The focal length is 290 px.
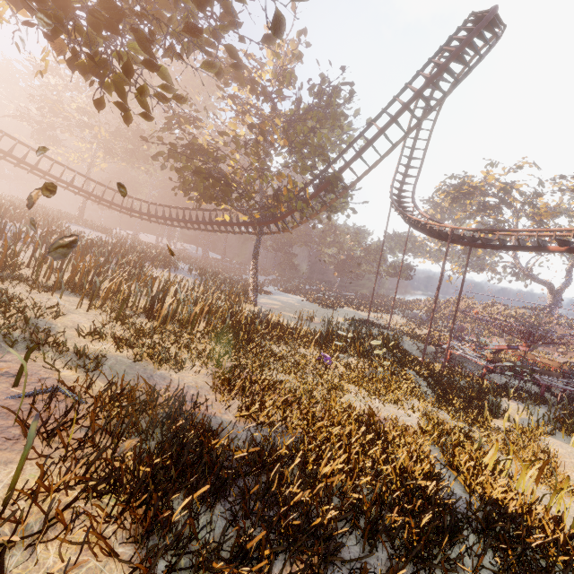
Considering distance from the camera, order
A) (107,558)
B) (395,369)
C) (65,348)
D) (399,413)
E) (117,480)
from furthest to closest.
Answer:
1. (395,369)
2. (399,413)
3. (65,348)
4. (117,480)
5. (107,558)

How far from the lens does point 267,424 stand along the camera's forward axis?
18.9 ft

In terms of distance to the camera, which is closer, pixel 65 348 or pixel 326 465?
pixel 326 465

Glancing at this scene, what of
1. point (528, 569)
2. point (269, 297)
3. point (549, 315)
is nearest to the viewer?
point (528, 569)

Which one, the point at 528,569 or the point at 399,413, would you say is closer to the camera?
the point at 528,569

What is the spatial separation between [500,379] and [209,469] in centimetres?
2389

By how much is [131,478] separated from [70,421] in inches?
58.3

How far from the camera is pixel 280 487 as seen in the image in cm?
415

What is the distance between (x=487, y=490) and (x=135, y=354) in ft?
25.8

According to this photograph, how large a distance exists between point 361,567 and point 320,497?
3.25ft

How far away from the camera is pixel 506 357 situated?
2697cm

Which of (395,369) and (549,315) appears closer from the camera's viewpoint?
(395,369)

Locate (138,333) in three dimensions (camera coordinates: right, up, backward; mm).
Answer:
(-4279, -1332, -8273)

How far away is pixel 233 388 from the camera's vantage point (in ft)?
22.1

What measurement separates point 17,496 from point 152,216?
31.6 m

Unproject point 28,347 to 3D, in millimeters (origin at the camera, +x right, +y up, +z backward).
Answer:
(-4962, -1161, -5504)

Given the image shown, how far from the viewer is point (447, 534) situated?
393cm

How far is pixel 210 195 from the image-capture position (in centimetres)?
1942

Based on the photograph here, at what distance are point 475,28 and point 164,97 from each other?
58.7ft

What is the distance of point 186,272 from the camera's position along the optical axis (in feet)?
103

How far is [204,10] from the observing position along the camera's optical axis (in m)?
4.51

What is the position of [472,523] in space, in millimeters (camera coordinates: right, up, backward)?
(2977, -3799, -4613)

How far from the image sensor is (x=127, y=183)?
179 feet
